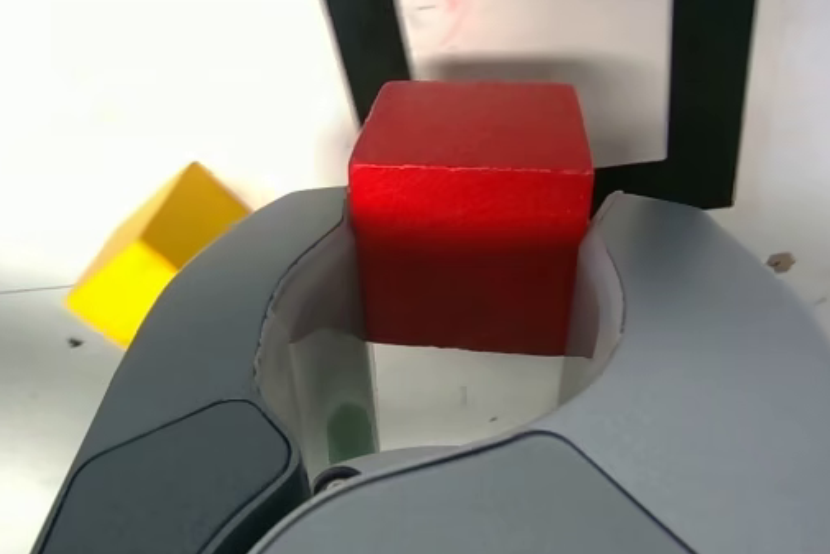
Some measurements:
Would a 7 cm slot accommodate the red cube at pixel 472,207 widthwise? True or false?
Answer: True
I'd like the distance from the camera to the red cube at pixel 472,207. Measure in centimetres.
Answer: Approx. 10.4 cm
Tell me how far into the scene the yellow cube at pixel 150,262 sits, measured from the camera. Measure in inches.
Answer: Approx. 6.5 in
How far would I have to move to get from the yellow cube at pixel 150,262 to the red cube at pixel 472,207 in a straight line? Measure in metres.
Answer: Approx. 0.095 m
